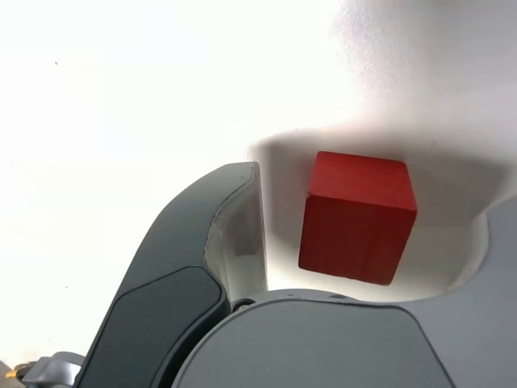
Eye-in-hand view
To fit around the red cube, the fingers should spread 0.038 metres.
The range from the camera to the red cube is 0.114 metres.
